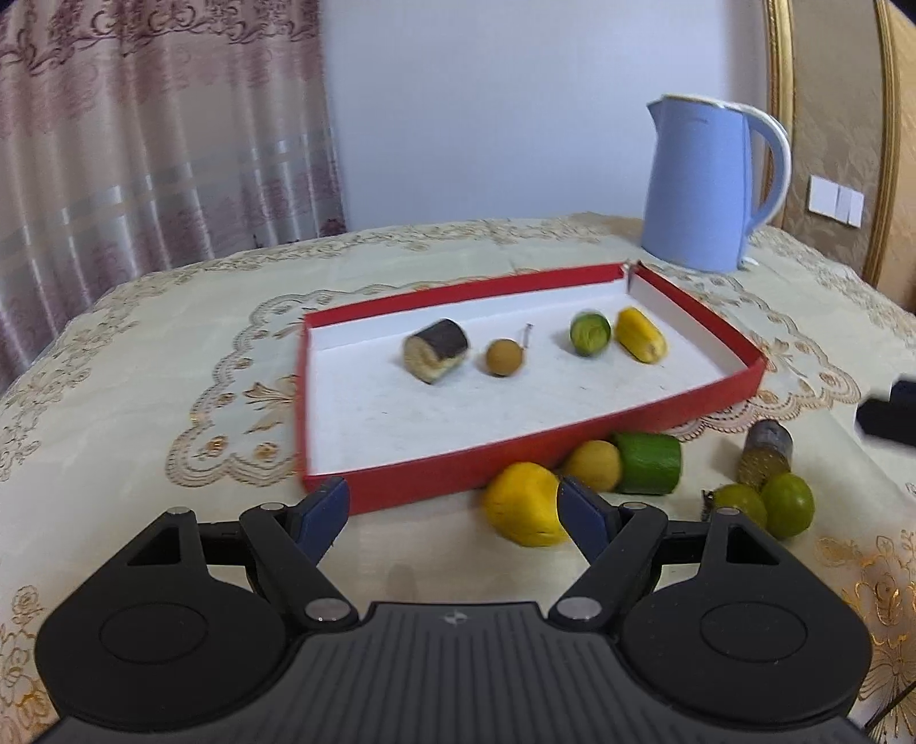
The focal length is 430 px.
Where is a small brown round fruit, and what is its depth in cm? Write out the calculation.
Pixel: (504, 355)
Endpoints: (485, 357), (523, 357)
Size in the image = 523 - 485 = 38 px
Actual size ~ 2.7 cm
Depth = focal length * actual size / size in the image = 430 * 2.7 / 38 = 30.6 cm
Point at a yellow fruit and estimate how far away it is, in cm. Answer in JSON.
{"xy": [520, 499], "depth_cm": 19.2}
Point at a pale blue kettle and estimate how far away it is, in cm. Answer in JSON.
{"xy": [701, 215], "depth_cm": 45.3}
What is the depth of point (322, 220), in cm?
131.2
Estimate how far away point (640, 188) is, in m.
1.130
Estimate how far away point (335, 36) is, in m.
0.969
